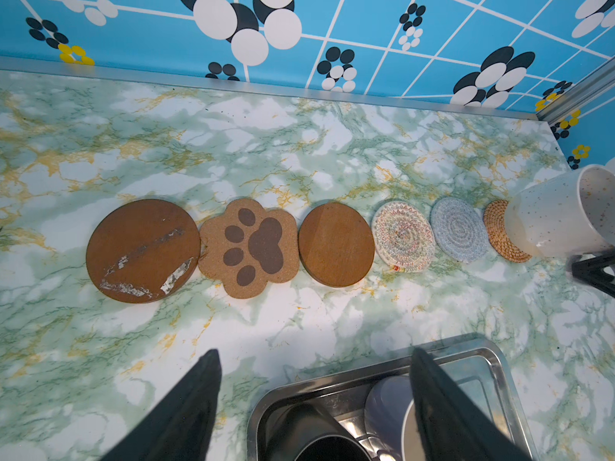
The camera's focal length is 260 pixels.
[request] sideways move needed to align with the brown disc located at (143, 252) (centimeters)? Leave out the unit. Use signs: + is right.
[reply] -18.7
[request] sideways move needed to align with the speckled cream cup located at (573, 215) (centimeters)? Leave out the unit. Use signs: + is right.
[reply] 27.6
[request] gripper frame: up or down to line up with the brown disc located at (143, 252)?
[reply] down
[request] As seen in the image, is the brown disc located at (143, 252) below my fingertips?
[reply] no
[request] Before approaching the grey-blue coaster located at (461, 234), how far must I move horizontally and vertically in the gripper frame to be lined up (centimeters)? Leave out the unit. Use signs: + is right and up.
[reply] (24.4, -12.6)
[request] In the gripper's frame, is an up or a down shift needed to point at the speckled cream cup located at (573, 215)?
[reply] down
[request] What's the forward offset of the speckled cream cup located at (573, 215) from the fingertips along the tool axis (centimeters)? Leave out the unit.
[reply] 17.9
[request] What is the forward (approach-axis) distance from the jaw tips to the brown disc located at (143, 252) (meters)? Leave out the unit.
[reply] 0.179
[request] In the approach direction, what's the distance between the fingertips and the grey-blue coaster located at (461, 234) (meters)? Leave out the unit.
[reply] 0.300
